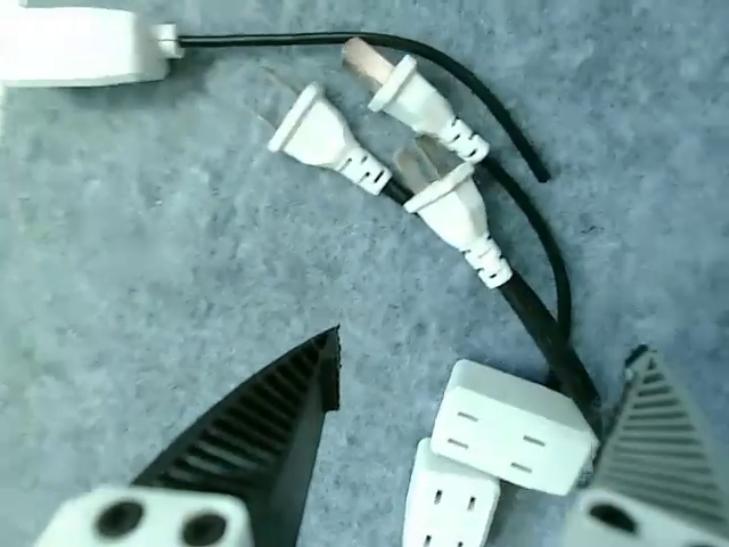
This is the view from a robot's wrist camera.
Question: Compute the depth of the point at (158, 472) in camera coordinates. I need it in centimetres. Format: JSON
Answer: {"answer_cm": 8.3}

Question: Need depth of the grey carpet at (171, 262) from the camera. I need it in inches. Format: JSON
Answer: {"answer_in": 7.4}

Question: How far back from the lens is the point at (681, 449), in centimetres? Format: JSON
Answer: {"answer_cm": 8.6}

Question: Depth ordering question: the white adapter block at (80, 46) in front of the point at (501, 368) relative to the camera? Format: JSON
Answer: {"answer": true}

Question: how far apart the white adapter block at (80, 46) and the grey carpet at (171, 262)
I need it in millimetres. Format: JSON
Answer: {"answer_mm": 75}

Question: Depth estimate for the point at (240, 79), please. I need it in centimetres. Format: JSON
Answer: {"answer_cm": 16.7}

